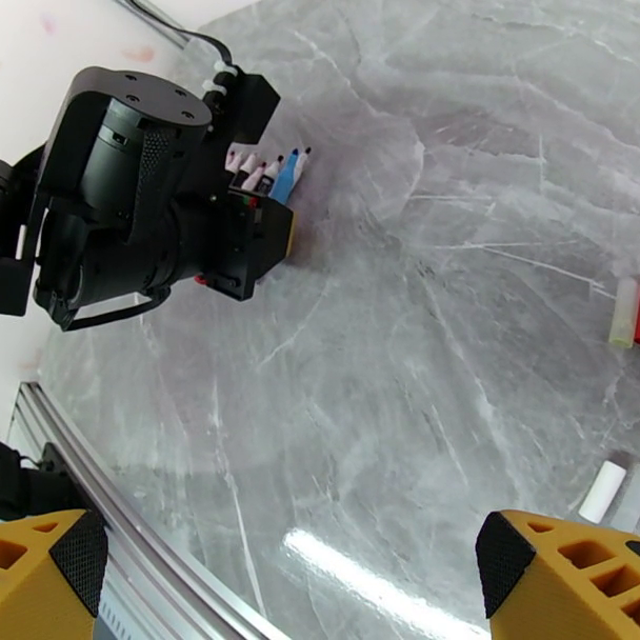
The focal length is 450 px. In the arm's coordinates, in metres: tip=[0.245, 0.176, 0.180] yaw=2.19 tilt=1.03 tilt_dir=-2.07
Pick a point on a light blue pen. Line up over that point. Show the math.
Light blue pen: pixel (284, 181)
Spot straight below the gripper: (478, 505)
Offset right in the image ~ -0.120 m
Offset up in the image ~ 0.270 m
Image right, in the arm's axes = (cos(yaw), sin(yaw)) = (cos(2.19), sin(2.19)) = (-0.580, 0.814)
Image up, in the arm's axes = (-sin(yaw), cos(yaw)) = (-0.814, -0.580)
Move = offset right * image right + offset up * image up = -0.120 * (-0.580, 0.814) + 0.270 * (-0.814, -0.580) = (-0.150, -0.254) m
Goal = tip + move = (0.245, 0.176) + (-0.150, -0.254) = (0.095, -0.078) m
Distance to move = sqrt((-0.150)**2 + (-0.254)**2) = 0.295 m
Lined up already (within 0.02 m)? 0.295 >= 0.02, so no
